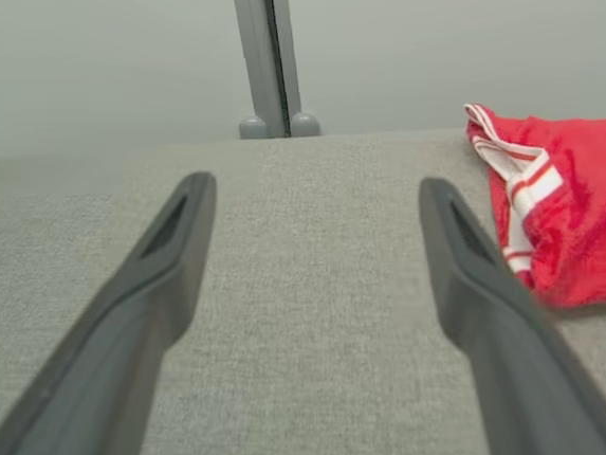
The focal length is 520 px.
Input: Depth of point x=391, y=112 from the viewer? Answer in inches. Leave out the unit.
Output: 26.6
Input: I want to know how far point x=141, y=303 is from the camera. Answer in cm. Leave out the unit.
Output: 7.8
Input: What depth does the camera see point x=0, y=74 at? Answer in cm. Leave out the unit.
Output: 69.7
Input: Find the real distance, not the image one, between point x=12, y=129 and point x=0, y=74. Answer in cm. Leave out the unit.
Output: 8.6
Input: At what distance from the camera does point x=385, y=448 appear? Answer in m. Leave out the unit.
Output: 0.192
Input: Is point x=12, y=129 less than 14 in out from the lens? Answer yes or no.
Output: no
